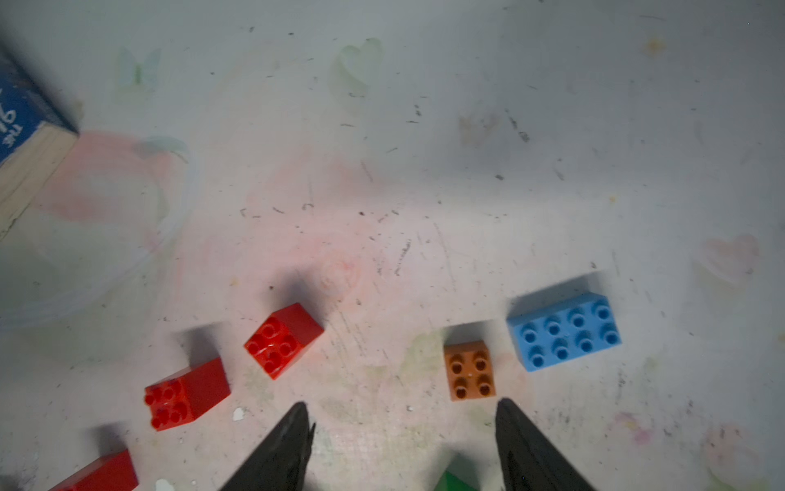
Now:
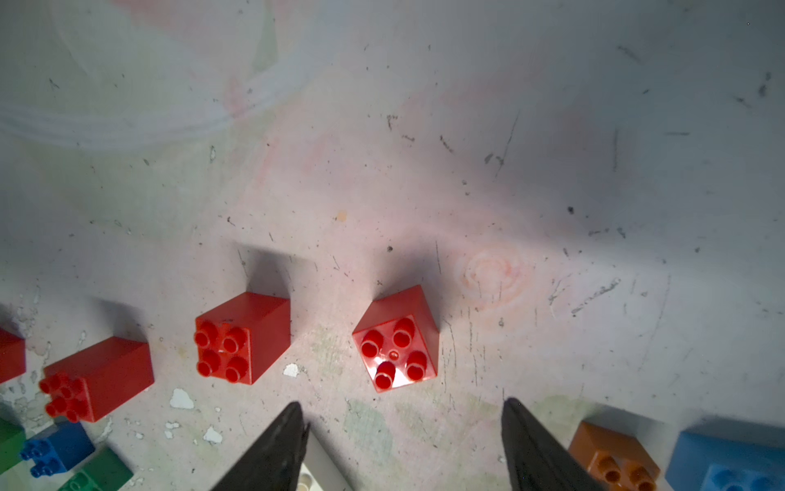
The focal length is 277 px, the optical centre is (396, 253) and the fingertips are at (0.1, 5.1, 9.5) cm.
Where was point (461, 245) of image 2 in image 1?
[311, 264]
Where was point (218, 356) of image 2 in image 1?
[166, 410]
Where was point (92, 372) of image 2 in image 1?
[78, 483]
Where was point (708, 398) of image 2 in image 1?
[505, 287]
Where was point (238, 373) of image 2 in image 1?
[180, 415]
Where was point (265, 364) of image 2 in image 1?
[205, 406]
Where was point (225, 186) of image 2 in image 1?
[157, 297]
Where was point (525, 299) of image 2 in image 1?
[364, 279]
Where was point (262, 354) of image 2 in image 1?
[200, 397]
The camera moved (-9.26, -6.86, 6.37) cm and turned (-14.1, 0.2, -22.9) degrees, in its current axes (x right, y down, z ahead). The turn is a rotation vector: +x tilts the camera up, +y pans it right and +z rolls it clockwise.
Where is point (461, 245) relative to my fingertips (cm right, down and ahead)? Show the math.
Same point in image 1: (311, 264)
Lens distortion: small
Corrected for the turn = (311, 264) rotated by (14.1, -0.2, 22.9) degrees = (323, 161)
Shift in x = 323 − 461 = -138 px
Pixels from centre = 323 − 396 = -73 px
Depth = (focal length × move right − pixels from centre × move ahead) ÷ shift = (277 × (-9.26) − (-73) × 6.37) ÷ (-138) = (-2565.02 − (-465.01)) ÷ (-138) = -2100.01 ÷ (-138) = 15.2 cm
Right of the camera = (x − centre x) × depth ÷ focal length = (461 − 396) × 15.2 ÷ 277 = 3.6 cm
Down from the camera = (y − centre y) × depth ÷ focal length = (245 − 253) × 15.2 ÷ 277 = -0.4 cm
Offset = (right, down, depth) − fingertips = (3.6, -0.4, 15.2) − (0.1, 5.1, 9.5) = (3.5, -5.5, 5.7) cm
Between the fingers? no
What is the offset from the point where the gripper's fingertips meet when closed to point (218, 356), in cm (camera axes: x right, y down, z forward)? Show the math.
Same point in image 1: (166, 410)
Lens distortion: small
Corrected for the turn = (166, 410) rotated by (14.1, -0.2, 22.9) degrees = (151, 239)
Shift in y = 239 − 356 = -117 px
Pixels from centre = 239 − 253 = -14 px
Depth = (focal length × move down − pixels from centre × move ahead) ÷ shift = (277 × (-6.86) − (-14) × 6.37) ÷ (-117) = (-1900.22 − (-89.18)) ÷ (-117) = -1811.04 ÷ (-117) = 15.5 cm
Right of the camera ≈ -10.0 cm
Down from the camera ≈ 5.4 cm
Offset = (right, down, depth) − fingertips = (-10.0, 5.4, 15.5) − (0.1, 5.1, 9.5) = (-10.1, 0.3, 6.0) cm
Between the fingers? no
